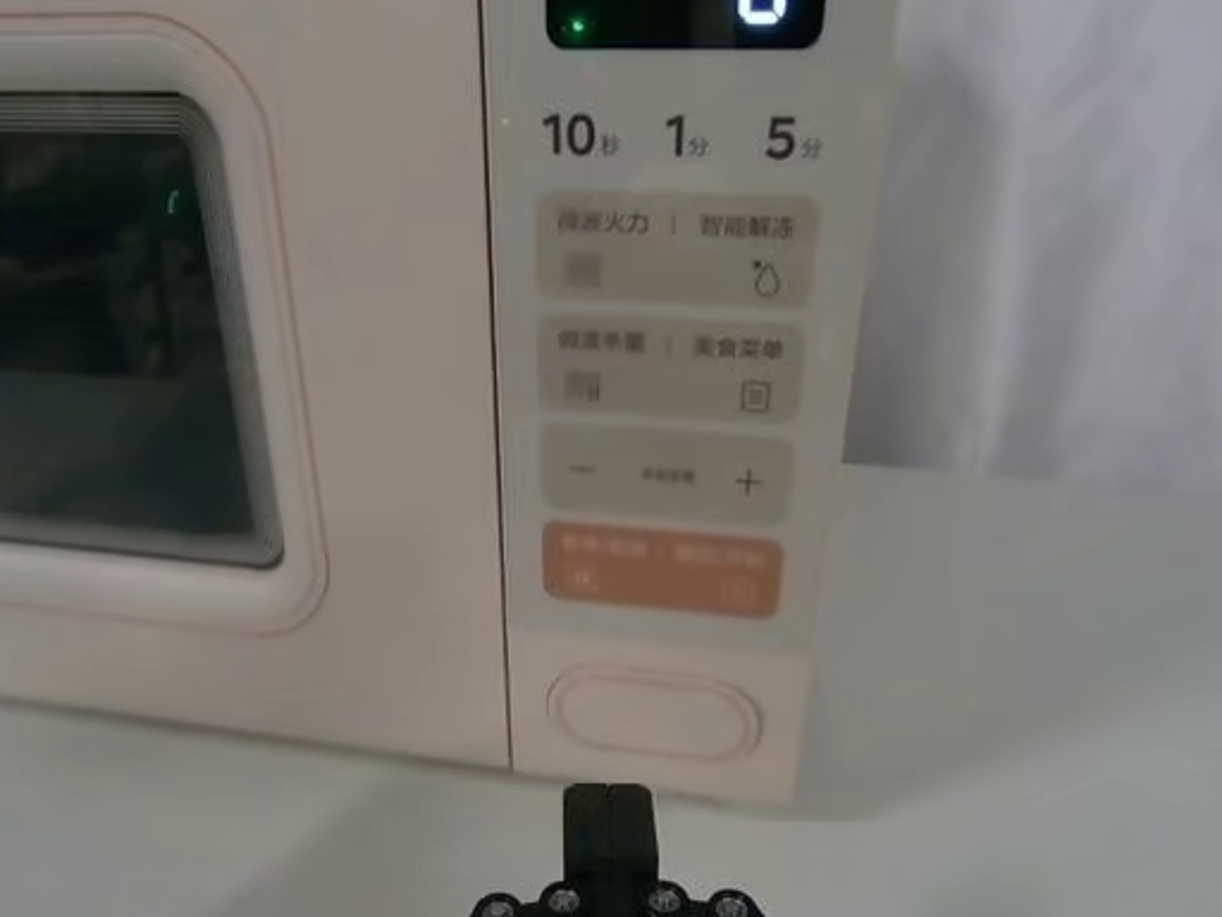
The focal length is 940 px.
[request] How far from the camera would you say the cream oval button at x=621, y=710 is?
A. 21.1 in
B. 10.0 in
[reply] B.
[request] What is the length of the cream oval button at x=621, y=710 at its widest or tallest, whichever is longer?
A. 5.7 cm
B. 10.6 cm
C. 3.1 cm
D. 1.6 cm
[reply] A.
